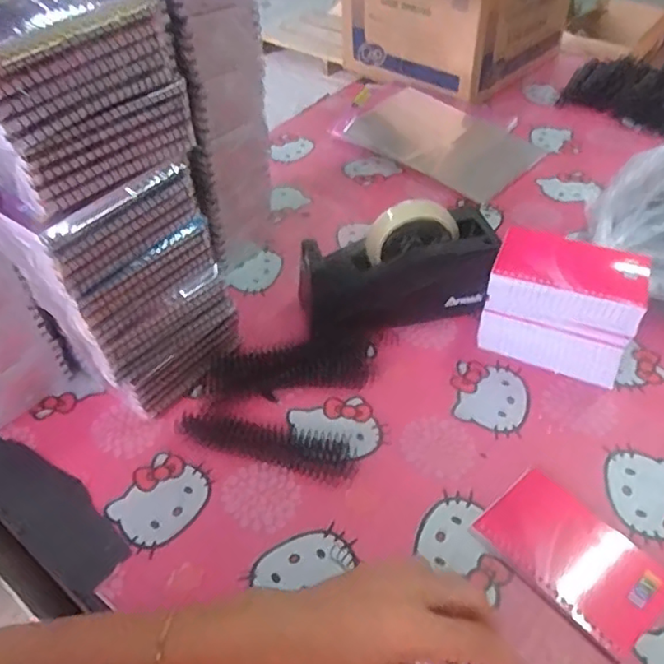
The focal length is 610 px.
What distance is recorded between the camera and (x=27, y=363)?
0.572m

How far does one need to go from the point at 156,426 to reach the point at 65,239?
0.215 meters

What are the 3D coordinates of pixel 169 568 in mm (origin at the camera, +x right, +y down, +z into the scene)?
(-128, 185, 478)

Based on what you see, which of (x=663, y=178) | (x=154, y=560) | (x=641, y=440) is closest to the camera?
(x=154, y=560)

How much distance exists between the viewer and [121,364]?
0.522 metres

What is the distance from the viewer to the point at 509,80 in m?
1.078

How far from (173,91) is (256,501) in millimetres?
333

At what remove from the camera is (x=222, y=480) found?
0.531 meters

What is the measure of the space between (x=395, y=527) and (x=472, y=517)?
0.064 metres

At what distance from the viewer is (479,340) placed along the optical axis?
633mm

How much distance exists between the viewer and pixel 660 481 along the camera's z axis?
520 millimetres

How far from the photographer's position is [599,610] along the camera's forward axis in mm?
445

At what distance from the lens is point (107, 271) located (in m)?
0.465

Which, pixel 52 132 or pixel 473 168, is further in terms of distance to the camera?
pixel 473 168

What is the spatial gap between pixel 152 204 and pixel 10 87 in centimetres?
13.6

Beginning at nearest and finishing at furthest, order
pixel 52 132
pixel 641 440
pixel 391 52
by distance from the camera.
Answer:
pixel 52 132
pixel 641 440
pixel 391 52

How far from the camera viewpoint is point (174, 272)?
0.524 metres

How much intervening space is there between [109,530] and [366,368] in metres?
0.277

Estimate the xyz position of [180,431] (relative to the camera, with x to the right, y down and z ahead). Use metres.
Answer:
(-0.140, 0.092, 0.562)

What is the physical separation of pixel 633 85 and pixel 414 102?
35.4 centimetres

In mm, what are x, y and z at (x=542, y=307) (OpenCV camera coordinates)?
(196, -23, 567)

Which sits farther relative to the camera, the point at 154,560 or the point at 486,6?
the point at 486,6

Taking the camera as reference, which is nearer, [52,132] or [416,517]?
[52,132]
